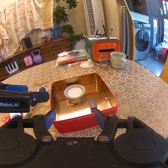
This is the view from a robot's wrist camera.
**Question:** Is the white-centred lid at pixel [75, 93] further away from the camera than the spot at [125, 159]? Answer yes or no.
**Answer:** yes

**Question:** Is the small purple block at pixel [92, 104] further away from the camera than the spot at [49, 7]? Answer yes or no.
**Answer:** no

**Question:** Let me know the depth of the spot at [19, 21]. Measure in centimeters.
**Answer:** 117.7 cm from the camera.

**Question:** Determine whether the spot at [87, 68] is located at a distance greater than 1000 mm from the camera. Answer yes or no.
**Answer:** no

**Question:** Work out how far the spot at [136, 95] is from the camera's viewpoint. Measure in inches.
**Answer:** That's 13.2 in.

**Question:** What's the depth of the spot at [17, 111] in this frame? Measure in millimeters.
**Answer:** Around 85 mm.

